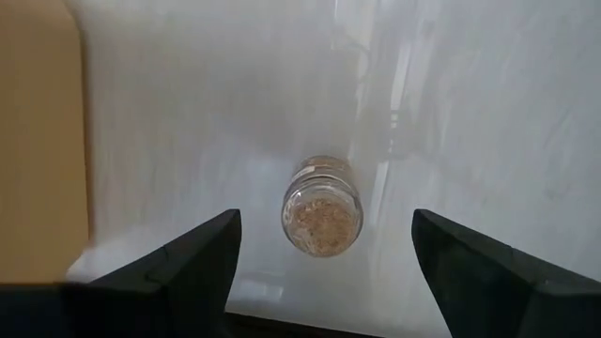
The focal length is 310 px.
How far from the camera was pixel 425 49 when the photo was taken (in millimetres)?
168

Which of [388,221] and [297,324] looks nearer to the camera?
[388,221]

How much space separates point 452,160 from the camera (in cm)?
18.5

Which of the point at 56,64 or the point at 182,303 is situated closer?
the point at 182,303

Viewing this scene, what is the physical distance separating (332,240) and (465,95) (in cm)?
11.6

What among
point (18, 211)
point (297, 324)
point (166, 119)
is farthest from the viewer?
point (297, 324)

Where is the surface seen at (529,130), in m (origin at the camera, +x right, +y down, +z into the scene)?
(0.133, -0.024, 0.177)

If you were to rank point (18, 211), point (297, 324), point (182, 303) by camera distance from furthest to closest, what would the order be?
1. point (297, 324)
2. point (18, 211)
3. point (182, 303)

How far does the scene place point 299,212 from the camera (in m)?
0.136

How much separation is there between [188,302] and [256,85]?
13.9 cm

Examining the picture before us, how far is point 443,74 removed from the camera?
6.75 inches

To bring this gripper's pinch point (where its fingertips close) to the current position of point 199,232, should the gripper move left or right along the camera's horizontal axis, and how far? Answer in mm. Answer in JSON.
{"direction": "left", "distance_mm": 38}

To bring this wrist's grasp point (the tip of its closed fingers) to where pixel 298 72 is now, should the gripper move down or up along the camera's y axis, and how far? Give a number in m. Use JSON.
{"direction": "up", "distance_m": 0.076}

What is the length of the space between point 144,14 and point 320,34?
102 millimetres

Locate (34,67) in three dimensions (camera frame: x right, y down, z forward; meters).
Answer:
(-0.131, -0.051, 0.147)

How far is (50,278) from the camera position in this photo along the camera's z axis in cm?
17.4

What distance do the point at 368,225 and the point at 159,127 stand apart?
14.8 cm

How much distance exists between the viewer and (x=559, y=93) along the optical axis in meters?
0.170

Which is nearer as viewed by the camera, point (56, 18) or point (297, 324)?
point (56, 18)

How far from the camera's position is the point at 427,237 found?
0.093 metres

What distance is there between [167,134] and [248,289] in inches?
4.80

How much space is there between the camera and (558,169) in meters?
0.182

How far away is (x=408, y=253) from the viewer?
0.204 m

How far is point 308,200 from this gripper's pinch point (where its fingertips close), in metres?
0.028

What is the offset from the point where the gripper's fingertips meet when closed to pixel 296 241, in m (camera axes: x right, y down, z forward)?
(-0.013, 0.013, 0.030)

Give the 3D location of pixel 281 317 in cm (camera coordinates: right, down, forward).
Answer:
(-1.6, 10.9, 22.6)

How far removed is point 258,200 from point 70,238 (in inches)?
4.72
